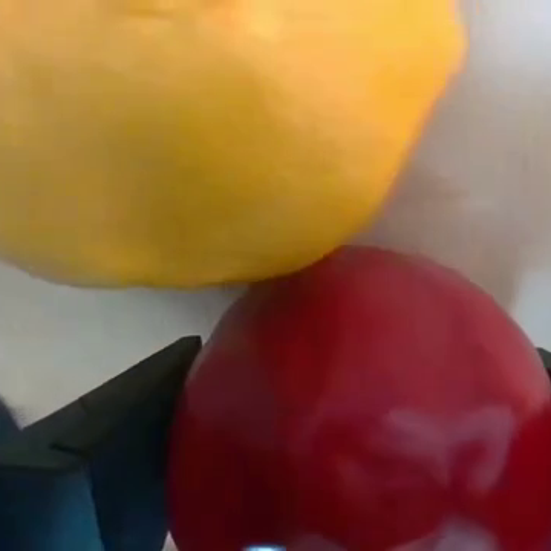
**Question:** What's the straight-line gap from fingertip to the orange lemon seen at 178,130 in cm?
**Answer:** Approx. 7.1cm.

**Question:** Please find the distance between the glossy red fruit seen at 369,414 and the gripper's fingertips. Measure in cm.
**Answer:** Approx. 4.6cm.

